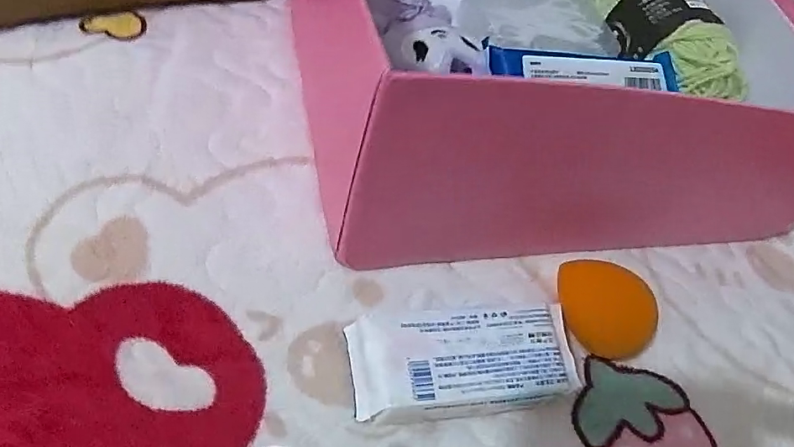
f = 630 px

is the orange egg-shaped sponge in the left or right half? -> Right
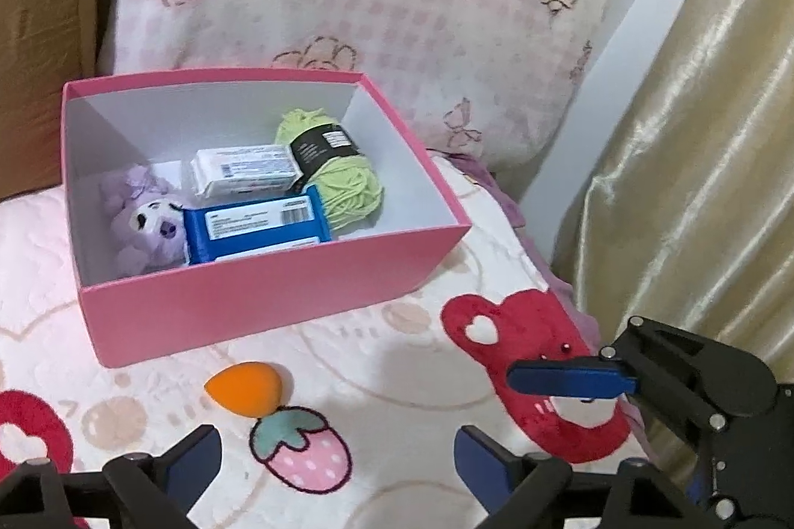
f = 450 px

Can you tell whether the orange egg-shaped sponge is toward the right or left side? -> Left
